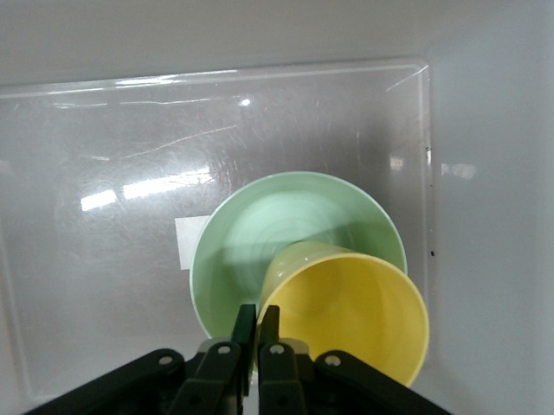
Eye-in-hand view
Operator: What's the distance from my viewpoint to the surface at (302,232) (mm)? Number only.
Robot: 228
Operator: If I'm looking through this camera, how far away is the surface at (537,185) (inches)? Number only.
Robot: 5.7
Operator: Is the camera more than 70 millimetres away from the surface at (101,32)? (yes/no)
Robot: yes
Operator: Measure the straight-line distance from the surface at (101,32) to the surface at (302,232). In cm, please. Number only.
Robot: 15.6
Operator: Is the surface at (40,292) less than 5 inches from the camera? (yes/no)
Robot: no
